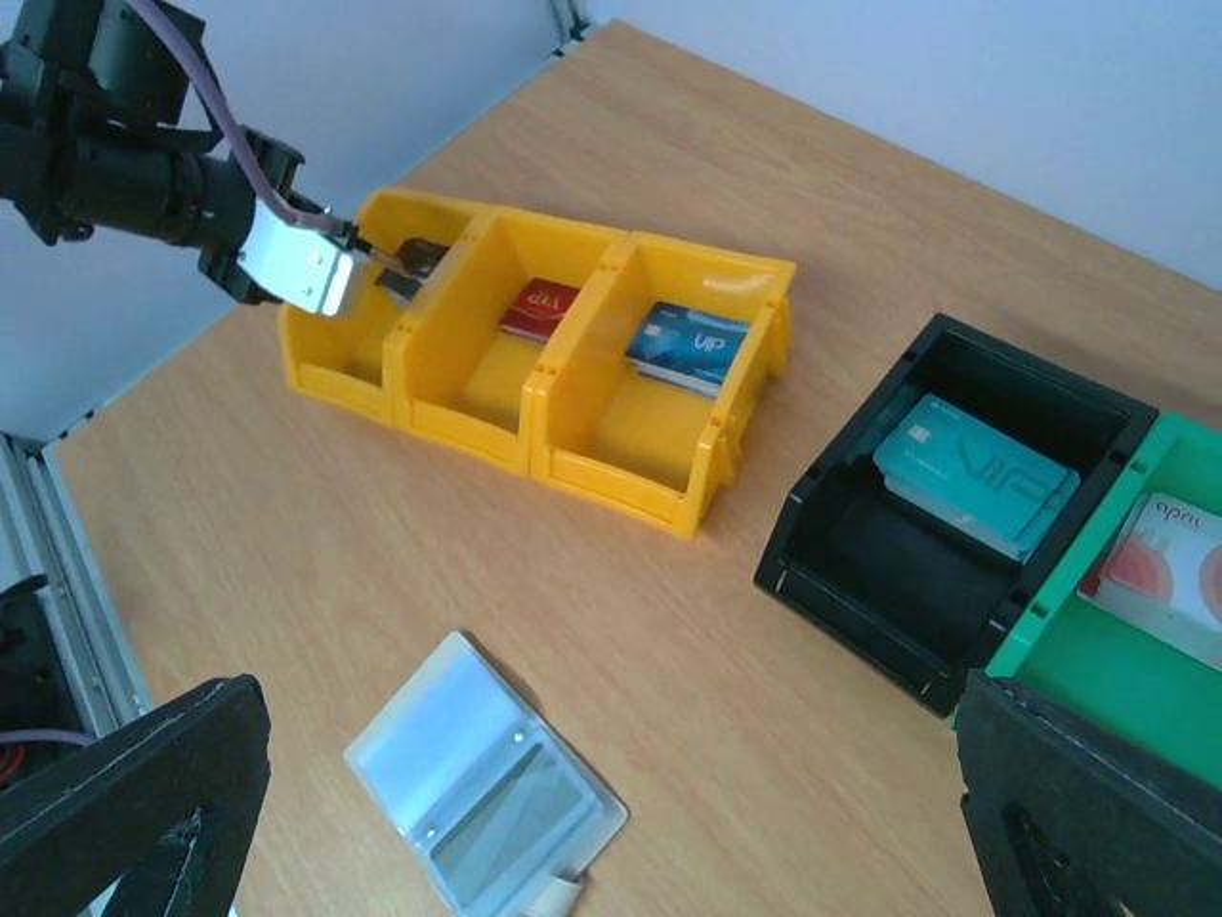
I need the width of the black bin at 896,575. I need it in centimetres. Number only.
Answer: 11.9
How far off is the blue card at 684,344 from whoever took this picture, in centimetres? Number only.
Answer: 52.8
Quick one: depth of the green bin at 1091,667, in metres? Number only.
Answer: 0.386
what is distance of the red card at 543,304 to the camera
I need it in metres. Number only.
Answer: 0.594
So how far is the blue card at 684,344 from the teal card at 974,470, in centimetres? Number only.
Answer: 20.5
